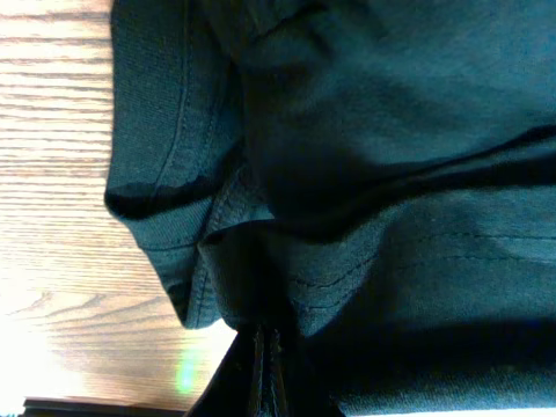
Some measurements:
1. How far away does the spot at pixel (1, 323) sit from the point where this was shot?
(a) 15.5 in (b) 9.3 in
(b) 9.3 in
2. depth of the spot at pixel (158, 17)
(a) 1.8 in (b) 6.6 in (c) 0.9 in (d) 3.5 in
(d) 3.5 in
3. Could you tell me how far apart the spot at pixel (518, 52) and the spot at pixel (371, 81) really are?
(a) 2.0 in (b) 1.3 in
(b) 1.3 in
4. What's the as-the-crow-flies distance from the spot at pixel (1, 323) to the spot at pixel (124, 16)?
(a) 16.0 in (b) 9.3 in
(b) 9.3 in
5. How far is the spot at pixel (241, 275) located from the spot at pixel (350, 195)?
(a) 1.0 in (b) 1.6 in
(b) 1.6 in
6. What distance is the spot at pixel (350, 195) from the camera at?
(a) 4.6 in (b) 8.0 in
(a) 4.6 in
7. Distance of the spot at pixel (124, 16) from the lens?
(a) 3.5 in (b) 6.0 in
(a) 3.5 in
